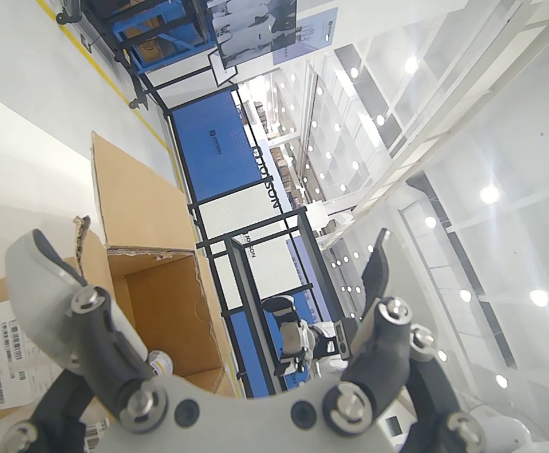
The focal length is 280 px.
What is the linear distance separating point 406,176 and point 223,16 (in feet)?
14.608

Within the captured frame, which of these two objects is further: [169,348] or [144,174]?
[169,348]

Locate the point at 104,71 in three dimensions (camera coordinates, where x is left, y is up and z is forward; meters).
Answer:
(1.501, 1.380, 2.213)

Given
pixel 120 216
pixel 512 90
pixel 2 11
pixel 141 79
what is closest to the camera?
pixel 120 216

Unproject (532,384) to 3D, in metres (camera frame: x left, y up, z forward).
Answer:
(-4.312, -2.628, 4.613)

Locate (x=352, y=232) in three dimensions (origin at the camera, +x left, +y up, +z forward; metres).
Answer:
(-1.644, -0.119, 5.995)

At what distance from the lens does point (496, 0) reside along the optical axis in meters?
3.909

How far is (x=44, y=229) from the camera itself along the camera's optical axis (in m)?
0.352

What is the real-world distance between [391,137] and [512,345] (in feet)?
13.290

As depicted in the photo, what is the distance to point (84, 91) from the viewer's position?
1.785m

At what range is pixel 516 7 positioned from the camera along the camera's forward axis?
3822 millimetres

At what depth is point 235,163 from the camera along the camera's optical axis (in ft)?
11.741

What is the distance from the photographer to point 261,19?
245.2 centimetres

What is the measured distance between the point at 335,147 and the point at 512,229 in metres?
3.174

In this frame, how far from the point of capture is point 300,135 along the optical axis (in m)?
5.112

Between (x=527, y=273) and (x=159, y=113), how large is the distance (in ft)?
20.151

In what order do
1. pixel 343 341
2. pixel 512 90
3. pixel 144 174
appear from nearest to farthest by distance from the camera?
pixel 144 174, pixel 343 341, pixel 512 90

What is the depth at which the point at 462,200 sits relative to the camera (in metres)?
4.926

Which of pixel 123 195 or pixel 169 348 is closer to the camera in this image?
pixel 123 195

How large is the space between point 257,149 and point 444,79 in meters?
3.279

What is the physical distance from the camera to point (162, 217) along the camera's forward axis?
0.394m

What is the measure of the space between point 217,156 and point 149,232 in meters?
3.459

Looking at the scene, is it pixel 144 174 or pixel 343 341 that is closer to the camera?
pixel 144 174
